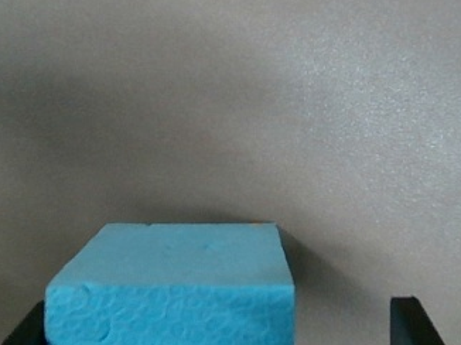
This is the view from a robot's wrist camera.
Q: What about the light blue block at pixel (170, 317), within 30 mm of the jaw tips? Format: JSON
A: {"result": false}
